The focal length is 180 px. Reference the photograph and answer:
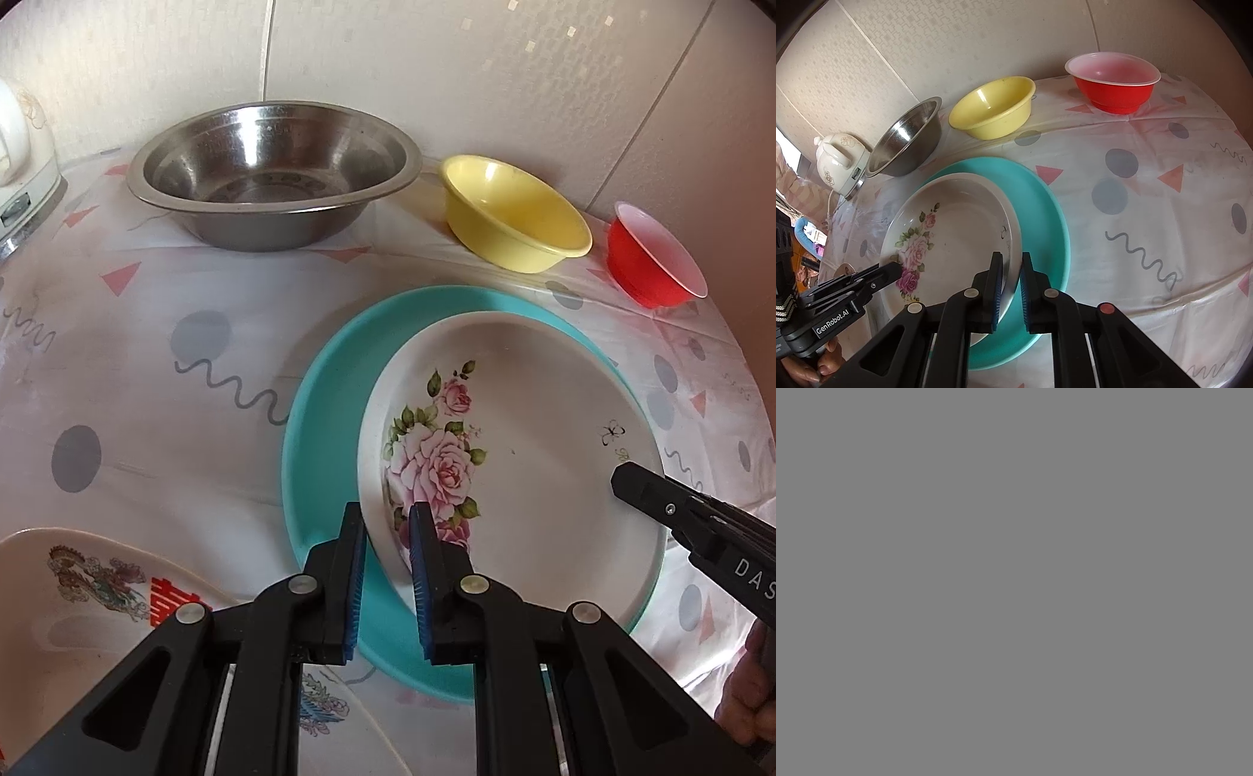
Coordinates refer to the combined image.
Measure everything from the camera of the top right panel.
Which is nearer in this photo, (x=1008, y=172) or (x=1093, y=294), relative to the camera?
(x=1093, y=294)

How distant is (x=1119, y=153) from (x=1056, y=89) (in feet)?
0.511

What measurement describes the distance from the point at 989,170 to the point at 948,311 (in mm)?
142

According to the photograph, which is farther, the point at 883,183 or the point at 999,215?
the point at 883,183

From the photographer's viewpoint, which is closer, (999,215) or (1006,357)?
(1006,357)

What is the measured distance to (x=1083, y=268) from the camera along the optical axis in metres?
0.117

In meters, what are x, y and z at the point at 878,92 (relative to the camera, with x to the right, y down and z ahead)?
(-0.306, -0.269, 0.278)

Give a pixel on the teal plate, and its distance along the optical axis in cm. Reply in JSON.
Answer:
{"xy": [1044, 215], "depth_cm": 14.0}

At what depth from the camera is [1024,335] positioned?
0.102 meters

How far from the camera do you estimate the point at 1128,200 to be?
0.404 feet

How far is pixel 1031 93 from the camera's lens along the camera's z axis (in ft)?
0.558

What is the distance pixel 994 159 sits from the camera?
0.590ft

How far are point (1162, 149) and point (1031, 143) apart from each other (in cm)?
13.9

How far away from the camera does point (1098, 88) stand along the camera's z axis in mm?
140

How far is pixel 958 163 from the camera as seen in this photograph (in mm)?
201

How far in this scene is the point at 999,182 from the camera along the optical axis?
171 mm

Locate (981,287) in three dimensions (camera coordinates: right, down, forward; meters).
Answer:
(-0.014, 0.038, 0.082)

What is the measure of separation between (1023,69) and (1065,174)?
0.874ft
